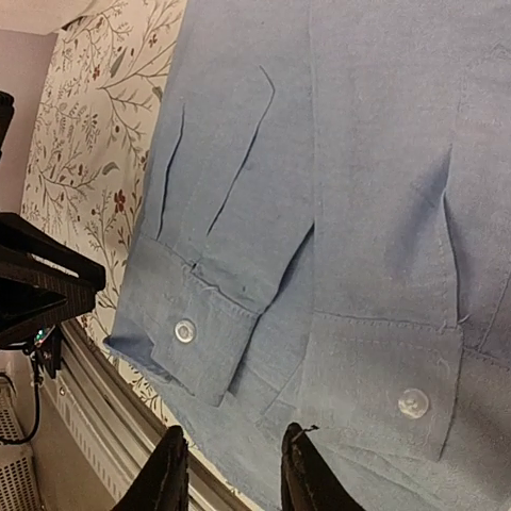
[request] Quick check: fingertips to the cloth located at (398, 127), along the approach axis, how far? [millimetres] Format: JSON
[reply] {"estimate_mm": 62}
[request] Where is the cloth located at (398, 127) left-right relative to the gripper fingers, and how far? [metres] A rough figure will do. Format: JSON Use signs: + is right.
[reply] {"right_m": 0.06}
